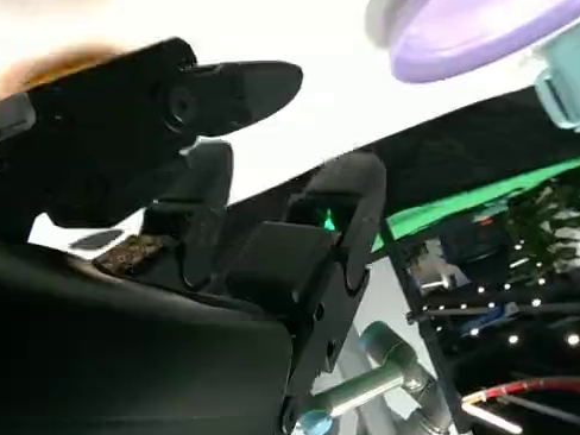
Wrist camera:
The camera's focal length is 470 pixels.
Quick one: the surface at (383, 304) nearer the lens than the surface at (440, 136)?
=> No.
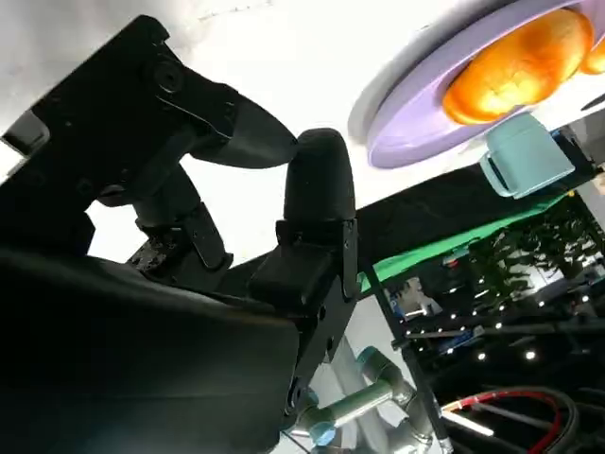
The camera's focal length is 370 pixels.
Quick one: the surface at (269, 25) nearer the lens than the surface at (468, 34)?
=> Yes.
